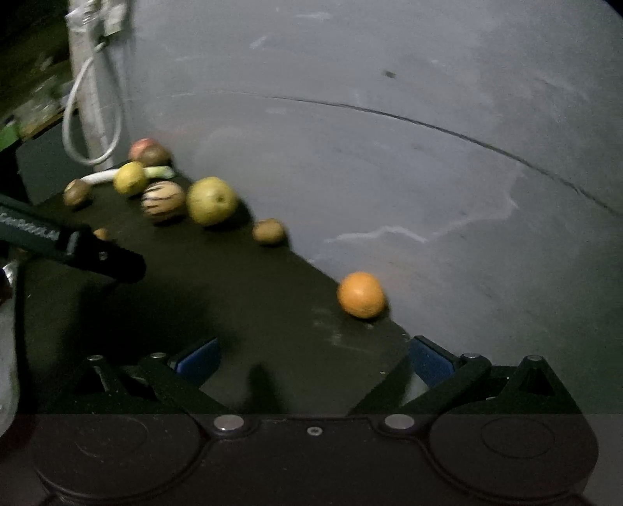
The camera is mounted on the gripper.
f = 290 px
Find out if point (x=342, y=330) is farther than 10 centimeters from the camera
Yes.
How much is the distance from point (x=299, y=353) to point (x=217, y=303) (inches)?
3.3
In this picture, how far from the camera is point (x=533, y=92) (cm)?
8.4
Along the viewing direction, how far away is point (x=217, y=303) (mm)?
235
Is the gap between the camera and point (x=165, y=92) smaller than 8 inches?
No.
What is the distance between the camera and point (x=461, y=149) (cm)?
12.9
